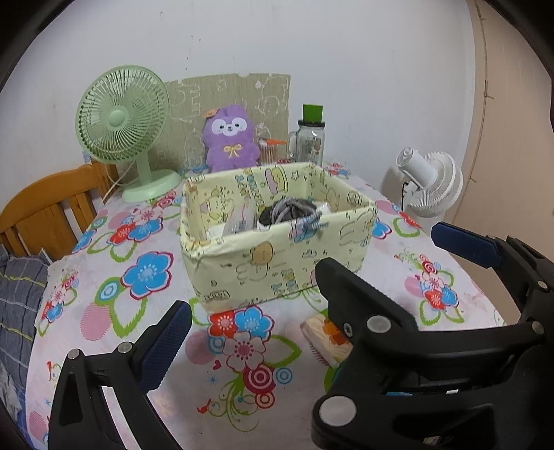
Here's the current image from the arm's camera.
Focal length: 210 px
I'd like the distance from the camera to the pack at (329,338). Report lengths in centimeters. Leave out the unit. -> 17.3
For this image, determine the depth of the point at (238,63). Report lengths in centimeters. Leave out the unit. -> 43.7
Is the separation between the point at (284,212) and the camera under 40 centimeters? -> Yep
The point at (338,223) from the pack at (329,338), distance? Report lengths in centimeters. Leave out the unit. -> 10.5
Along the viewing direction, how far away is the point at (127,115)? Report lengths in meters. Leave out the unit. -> 0.276
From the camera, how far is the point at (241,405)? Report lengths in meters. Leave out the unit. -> 0.141
